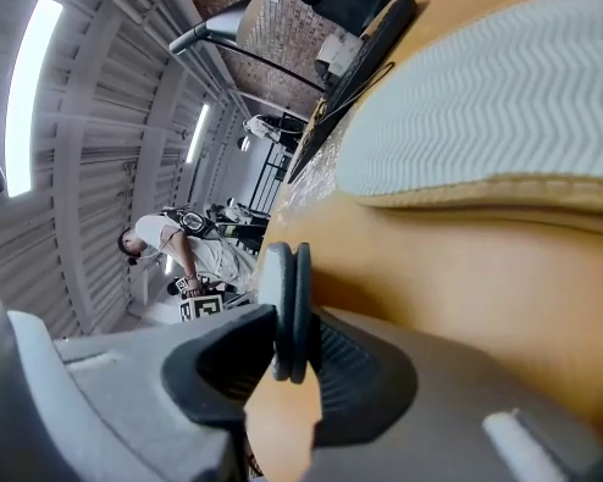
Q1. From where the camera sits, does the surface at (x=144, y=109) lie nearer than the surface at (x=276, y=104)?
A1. yes

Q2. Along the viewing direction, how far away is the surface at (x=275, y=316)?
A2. The surface at (x=275, y=316) sits 0.10 meters from the camera.

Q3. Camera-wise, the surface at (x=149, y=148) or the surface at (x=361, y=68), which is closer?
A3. Between the surface at (x=149, y=148) and the surface at (x=361, y=68), the one more in the foreground is the surface at (x=361, y=68).

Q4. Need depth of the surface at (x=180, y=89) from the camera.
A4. The camera is separated from the surface at (x=180, y=89) by 2.00 meters.

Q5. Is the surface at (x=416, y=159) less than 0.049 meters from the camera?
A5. no

